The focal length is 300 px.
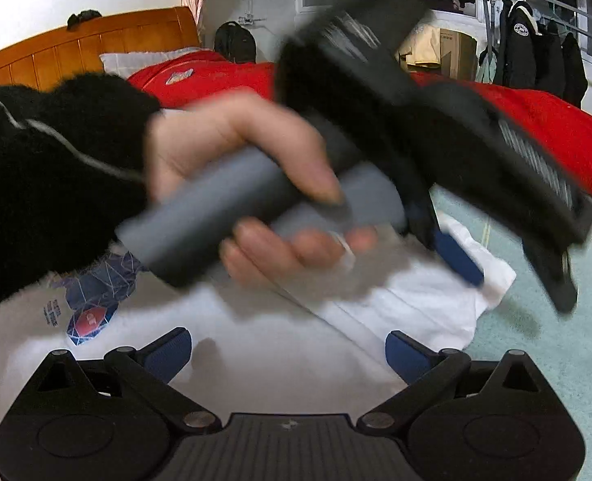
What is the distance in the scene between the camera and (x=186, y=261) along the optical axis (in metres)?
0.12

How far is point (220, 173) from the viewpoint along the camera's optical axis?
119mm

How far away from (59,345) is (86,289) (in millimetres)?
56

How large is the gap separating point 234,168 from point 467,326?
16.0 cm

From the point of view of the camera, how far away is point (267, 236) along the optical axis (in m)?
0.12

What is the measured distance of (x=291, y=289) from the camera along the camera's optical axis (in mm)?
199

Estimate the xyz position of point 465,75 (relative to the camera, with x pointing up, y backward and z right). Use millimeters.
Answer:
(984, -1382, 985)

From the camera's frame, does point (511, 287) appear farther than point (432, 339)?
Yes

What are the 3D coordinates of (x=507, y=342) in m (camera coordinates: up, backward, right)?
(-0.066, -0.163, 0.146)

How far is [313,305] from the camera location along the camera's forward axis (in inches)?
7.44

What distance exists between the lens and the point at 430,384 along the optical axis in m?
0.07

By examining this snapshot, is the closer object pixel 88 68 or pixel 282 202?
pixel 282 202

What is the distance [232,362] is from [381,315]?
0.09 meters

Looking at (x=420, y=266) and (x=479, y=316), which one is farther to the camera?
(x=420, y=266)

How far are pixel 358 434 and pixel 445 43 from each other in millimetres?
1847

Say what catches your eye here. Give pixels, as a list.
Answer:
- black sleeve (47, 178)

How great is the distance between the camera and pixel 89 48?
1.02m

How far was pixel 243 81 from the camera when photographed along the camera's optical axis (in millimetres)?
743
